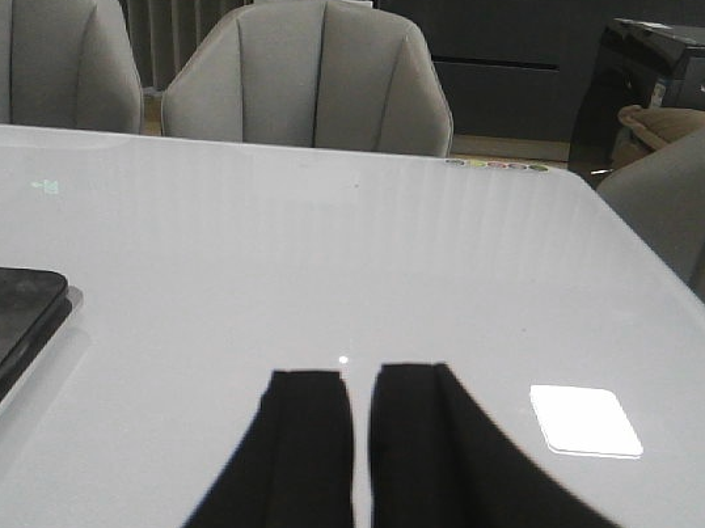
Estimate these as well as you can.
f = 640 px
Input: What depth does the camera see the surface at (39, 205) at?
Output: Approx. 63.1 cm.
Input: How far is the surface at (401, 207) from me, looking through this camera?
Output: Approx. 70.2 cm.
Input: Report the depth value at the surface at (541, 198).
Output: Approx. 75.9 cm.
